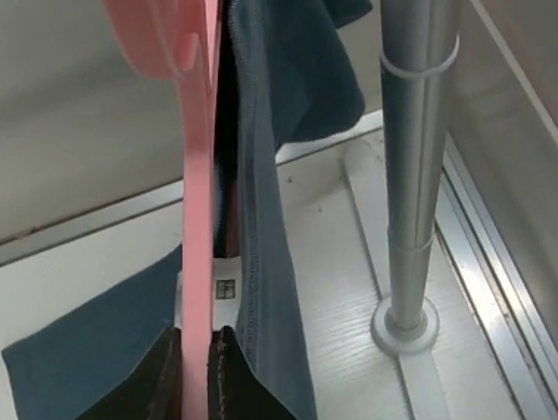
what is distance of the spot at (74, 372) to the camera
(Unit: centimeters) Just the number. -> 54.7
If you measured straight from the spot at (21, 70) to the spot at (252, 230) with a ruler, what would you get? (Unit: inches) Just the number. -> 15.2
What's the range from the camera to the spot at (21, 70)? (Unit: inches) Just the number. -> 18.2
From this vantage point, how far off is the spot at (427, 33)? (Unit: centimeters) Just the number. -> 15.3
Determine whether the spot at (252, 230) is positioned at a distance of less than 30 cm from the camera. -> yes
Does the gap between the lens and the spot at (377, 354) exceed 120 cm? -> no
